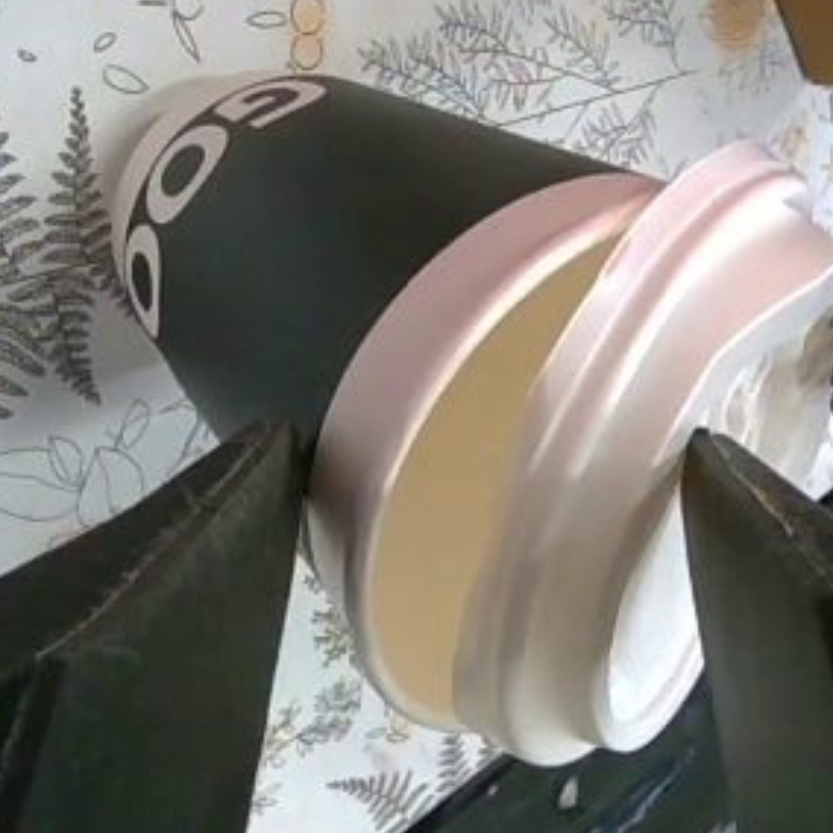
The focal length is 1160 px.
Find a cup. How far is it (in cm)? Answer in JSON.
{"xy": [497, 324], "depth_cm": 14.2}
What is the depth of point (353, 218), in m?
0.171
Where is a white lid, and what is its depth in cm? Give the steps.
Position in the image: (717, 318)
Opposite edges: (501, 743), (803, 186)
Apparent size = sqrt((803 - 501)^2 + (743 - 186)^2) = 634 px
Actual size: about 8.7 cm
Distance = focal length * actual size / apparent size = 1160 * 8.7 / 634 = 15.9 cm
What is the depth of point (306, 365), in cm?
16.1
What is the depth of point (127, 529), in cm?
10.3
